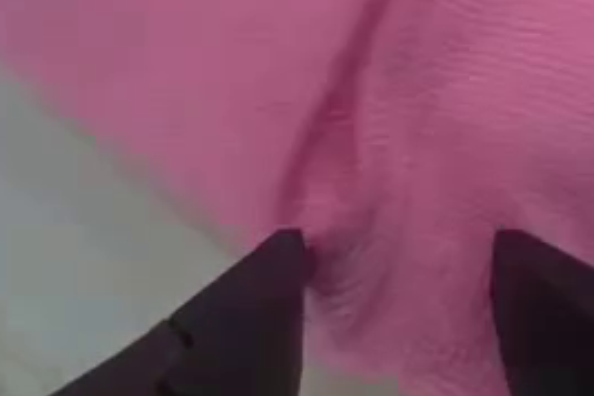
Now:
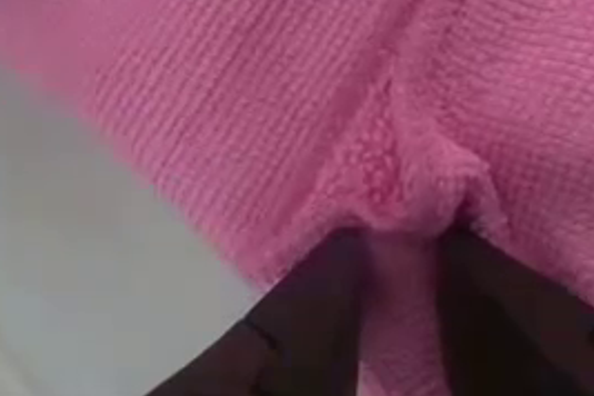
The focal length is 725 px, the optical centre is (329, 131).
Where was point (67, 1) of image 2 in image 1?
[39, 13]
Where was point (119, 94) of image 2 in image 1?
[101, 96]
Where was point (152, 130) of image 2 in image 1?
[137, 125]
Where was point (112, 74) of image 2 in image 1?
[92, 78]
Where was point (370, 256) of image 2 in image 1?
moved
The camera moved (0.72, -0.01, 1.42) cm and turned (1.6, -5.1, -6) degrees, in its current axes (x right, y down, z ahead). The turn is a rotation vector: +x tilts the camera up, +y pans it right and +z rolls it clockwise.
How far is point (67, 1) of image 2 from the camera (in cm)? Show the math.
Match in image 1: (39, 13)
Lens distortion: small
With the camera's turn undone = (39, 13) rotated by (-1.6, 5.1, 6) degrees = (125, 12)
Disparity in x = 125 - 67 = 58 px
Pixels from centre = 125 - 329 = -204 px
Depth = (focal length * move right - pixels from centre * move ahead) / disparity = (725 * 0.72 - (-204) * 1.42) / 58 = (522 - (-289.68)) / 58 = 811.68 / 58 = 14.0 cm
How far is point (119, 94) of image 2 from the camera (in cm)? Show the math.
Match in image 1: (101, 96)
Lens distortion: small
With the camera's turn undone = (101, 96) rotated by (-1.6, 5.1, 6) degrees = (174, 97)
Disparity in x = 174 - 119 = 55 px
Pixels from centre = 174 - 329 = -155 px
Depth = (focal length * move right - pixels from centre * move ahead) / disparity = (725 * 0.72 - (-155) * 1.42) / 55 = (522 - (-220.1)) / 55 = 742.1 / 55 = 13.5 cm
